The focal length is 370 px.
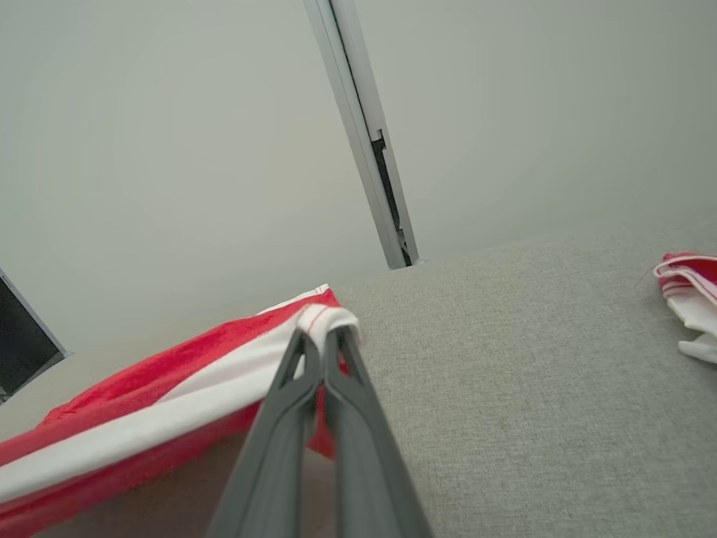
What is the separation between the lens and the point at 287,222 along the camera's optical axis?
0.651 meters

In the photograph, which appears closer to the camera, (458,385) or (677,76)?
(458,385)

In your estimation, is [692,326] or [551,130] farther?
[551,130]

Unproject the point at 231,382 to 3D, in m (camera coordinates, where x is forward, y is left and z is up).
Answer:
(0.119, 0.043, -0.039)

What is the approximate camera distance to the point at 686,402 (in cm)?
19.9

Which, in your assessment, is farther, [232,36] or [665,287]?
[232,36]

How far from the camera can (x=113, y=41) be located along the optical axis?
0.503 meters

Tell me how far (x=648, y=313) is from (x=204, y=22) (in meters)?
0.608

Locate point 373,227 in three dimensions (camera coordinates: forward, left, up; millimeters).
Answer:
(657, -24, 73)

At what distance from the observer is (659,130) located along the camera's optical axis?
21.48 inches

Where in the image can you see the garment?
(138, 404)

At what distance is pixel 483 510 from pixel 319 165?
52.1 cm

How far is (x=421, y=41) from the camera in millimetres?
500

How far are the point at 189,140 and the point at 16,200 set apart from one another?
0.419 m

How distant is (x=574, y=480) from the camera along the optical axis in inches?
7.11

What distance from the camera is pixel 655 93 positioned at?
1.718 ft

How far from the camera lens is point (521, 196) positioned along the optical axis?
2.020 feet

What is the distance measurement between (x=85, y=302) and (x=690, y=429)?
970 mm
